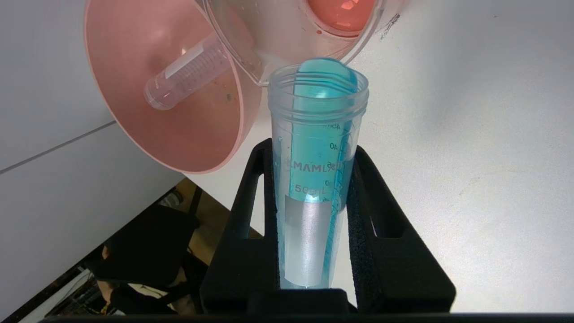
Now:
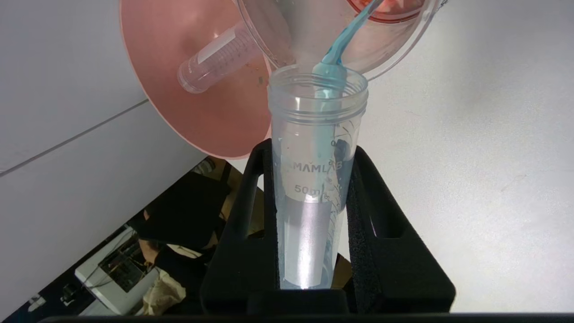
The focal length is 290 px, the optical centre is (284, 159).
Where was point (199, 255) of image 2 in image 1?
[164, 293]
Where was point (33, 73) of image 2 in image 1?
out of view
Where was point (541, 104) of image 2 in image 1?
[484, 110]
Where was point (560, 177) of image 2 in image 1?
[508, 178]
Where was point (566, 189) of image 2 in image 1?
[513, 188]
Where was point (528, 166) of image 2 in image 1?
[480, 169]
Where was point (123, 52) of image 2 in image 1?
[87, 72]
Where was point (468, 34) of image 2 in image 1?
[417, 49]
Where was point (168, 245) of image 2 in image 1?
[130, 284]
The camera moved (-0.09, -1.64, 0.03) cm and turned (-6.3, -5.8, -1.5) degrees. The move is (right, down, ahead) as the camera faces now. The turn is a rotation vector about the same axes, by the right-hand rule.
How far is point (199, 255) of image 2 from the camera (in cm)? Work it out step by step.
In image 1: (164, 293)
Lens distortion: small
With the camera's turn undone = (164, 293) rotated by (6.3, 5.8, 1.5) degrees = (199, 250)
Disparity in y = 250 - 255 = -5 px, too small to triangulate
Depth by eye ≈ 111.6 cm
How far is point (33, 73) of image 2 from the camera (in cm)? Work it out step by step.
In image 1: out of view, so can't triangulate
Depth by eye ≈ 25.7 cm
